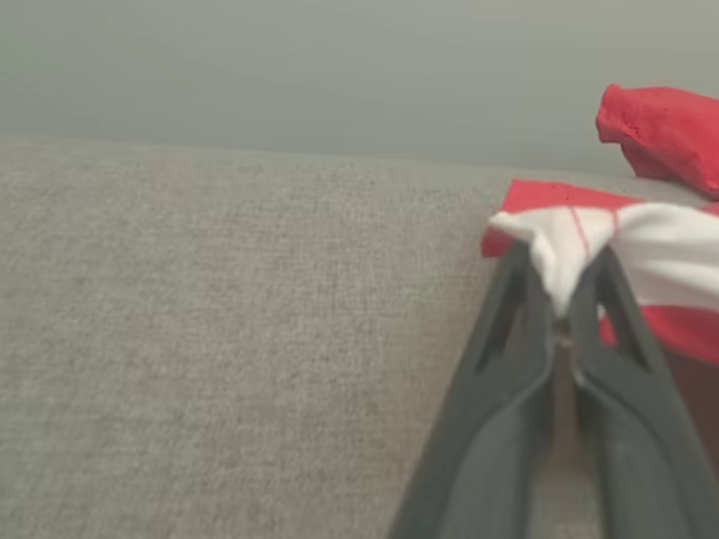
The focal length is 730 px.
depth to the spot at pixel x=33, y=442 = 16 centimetres
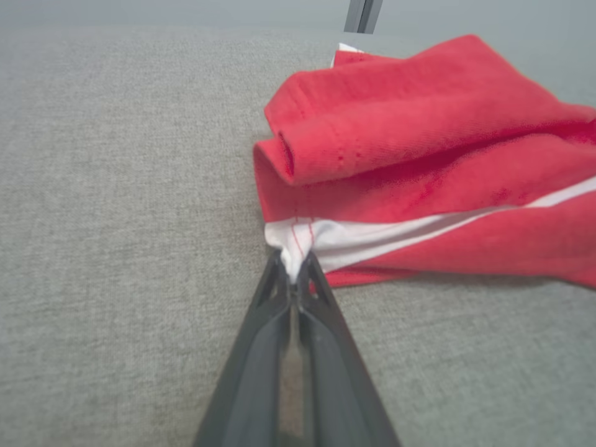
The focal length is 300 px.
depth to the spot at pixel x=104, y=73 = 18 centimetres
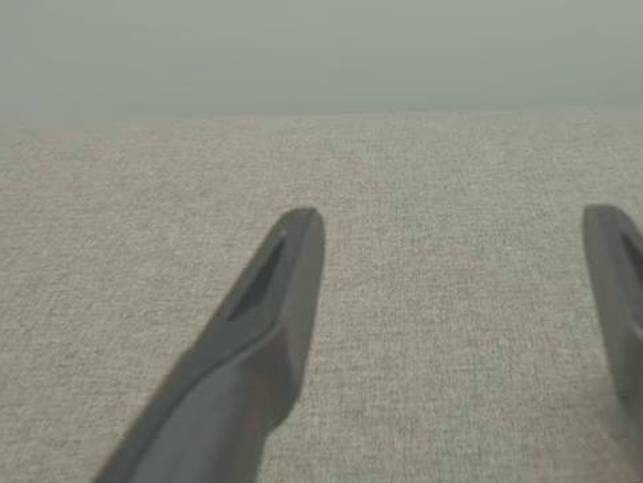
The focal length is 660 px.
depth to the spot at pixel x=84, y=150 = 37 centimetres
